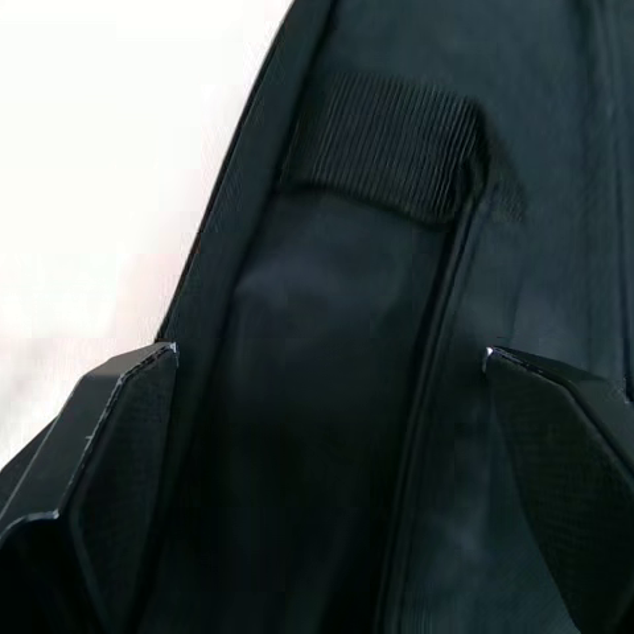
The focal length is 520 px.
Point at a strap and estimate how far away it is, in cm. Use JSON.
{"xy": [391, 145], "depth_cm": 11.4}
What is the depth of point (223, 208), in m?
0.105
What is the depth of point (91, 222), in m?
0.115
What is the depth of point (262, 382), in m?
0.099
